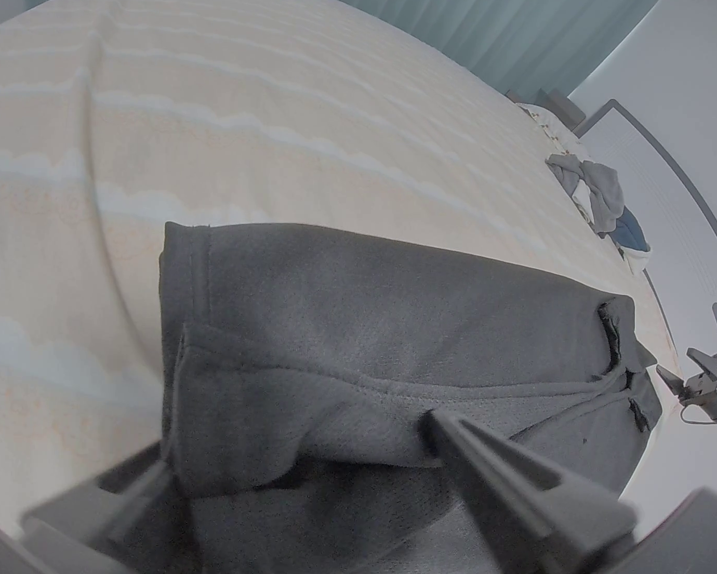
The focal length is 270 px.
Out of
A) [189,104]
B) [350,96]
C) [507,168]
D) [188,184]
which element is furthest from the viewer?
[507,168]

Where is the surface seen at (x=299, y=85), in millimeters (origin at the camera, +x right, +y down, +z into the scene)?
(-45, -166, 185)

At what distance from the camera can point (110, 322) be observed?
0.065 metres

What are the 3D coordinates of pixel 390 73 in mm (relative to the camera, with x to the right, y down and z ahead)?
(52, -296, 316)

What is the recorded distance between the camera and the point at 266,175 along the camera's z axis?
0.407 feet

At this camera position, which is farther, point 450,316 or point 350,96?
point 350,96

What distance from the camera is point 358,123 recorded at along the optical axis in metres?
0.194

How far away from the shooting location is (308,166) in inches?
5.60

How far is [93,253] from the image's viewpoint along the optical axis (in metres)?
0.069

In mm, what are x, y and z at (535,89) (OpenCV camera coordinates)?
(1195, -1269, 1347)

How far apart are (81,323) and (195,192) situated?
70 millimetres

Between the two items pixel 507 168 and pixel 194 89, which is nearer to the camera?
pixel 194 89

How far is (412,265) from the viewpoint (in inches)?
6.06

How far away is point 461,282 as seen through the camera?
6.71 inches

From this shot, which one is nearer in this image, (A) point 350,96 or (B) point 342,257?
(B) point 342,257

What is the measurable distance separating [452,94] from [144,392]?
1.933 ft

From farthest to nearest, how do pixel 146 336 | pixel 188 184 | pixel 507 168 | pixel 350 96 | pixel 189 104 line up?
pixel 507 168
pixel 350 96
pixel 189 104
pixel 188 184
pixel 146 336

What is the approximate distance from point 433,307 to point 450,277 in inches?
1.13

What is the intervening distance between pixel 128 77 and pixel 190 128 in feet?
0.265

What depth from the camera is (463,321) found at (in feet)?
0.519

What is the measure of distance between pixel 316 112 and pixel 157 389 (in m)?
0.196

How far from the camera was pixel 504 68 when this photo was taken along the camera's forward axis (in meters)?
1.203

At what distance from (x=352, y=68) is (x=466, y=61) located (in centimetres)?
146.5
